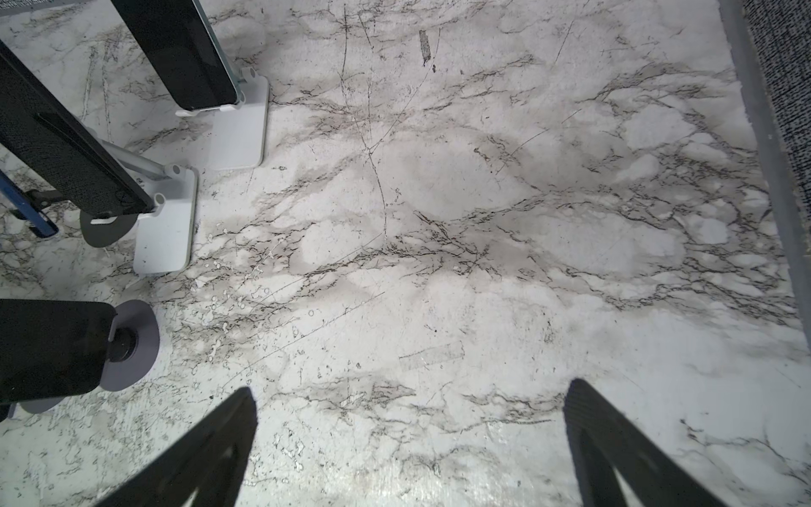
Q: After spinning the image a half circle, would the dark phone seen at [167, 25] lie left or right of centre?
A: Right.
Q: Would turning the camera to the left make the dark phone drift toward the edge of the frame?
A: No.
